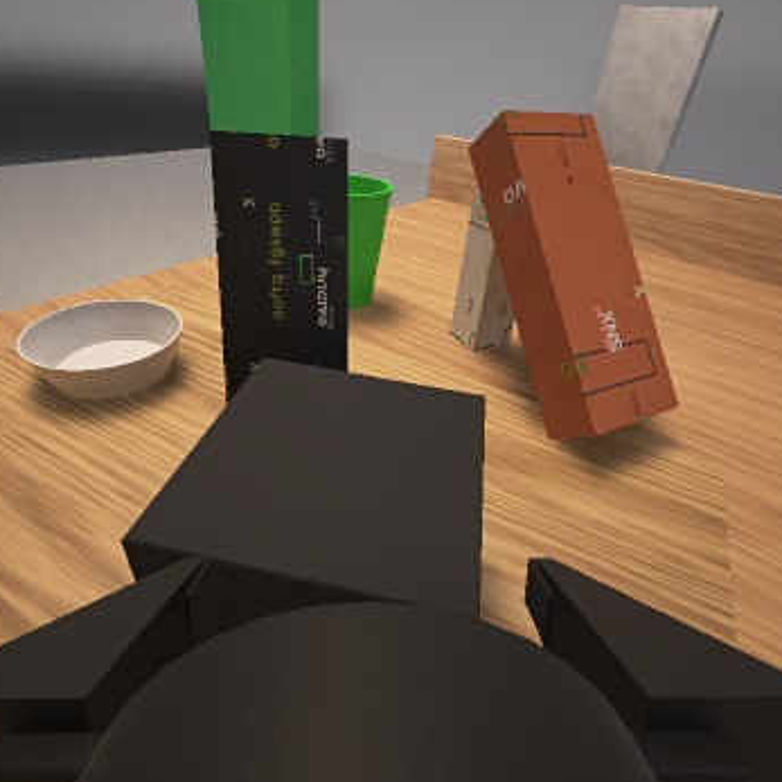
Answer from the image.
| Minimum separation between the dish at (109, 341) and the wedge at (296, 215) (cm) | 5.6 cm |
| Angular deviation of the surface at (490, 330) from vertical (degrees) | 0° |
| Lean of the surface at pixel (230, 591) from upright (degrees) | 0° |
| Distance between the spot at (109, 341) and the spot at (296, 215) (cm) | 22.7 cm |
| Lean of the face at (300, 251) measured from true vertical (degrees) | 21° |
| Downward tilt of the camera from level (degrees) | 35° |
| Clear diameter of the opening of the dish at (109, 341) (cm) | 10.2 cm |
